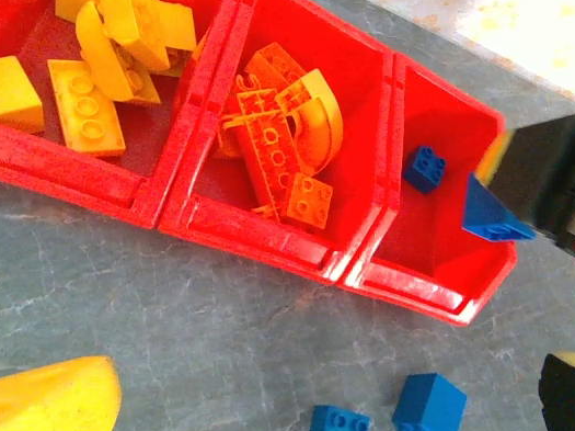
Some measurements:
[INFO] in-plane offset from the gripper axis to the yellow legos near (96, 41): left: 139 mm / up: 55 mm
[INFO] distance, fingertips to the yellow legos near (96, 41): 253 mm
